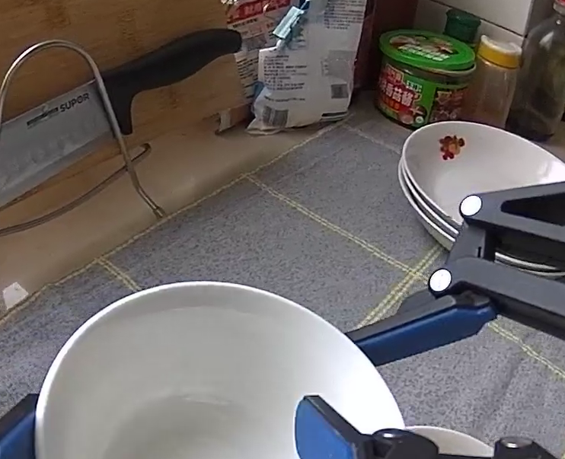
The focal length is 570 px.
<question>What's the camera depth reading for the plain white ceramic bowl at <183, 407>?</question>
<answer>0.171 meters</answer>
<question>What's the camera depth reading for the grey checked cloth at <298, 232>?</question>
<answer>0.415 meters</answer>
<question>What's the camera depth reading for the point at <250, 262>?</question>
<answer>0.383 meters</answer>
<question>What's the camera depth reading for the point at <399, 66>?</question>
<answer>0.546 meters</answer>
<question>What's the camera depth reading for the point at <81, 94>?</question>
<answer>0.330 meters</answer>
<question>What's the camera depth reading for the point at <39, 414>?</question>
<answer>0.121 meters</answer>
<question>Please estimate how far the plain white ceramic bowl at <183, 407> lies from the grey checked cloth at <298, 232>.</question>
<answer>0.253 meters</answer>
